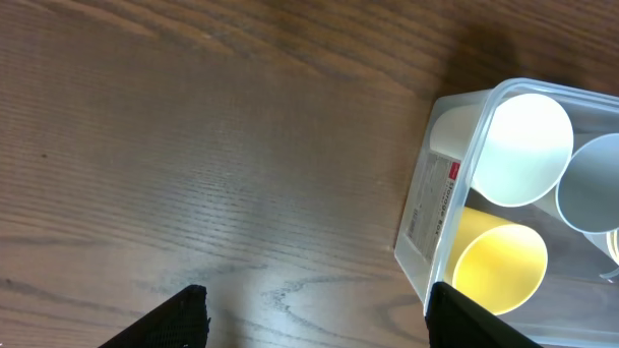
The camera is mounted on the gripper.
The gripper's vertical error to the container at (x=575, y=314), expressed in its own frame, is 9.3 in down.
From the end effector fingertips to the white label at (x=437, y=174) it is 7.7 in.
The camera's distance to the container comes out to 15.1 in.
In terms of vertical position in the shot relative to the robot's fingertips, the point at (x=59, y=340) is further down.
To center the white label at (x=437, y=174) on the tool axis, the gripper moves 4.0 in right and 1.4 in down.
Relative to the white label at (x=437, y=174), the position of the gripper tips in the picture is lower.
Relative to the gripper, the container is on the right.
